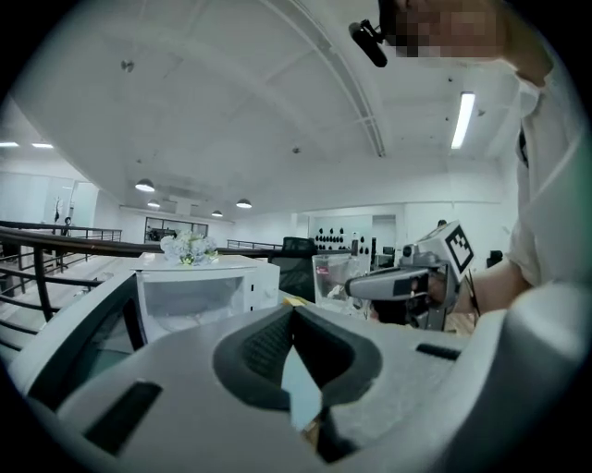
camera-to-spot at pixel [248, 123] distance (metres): 2.53
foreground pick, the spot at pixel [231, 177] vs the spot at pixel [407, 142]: spot at pixel [407, 142]
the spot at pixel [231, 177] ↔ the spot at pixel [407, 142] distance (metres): 5.68
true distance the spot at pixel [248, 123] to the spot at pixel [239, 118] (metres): 0.23
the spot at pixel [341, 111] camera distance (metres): 2.15
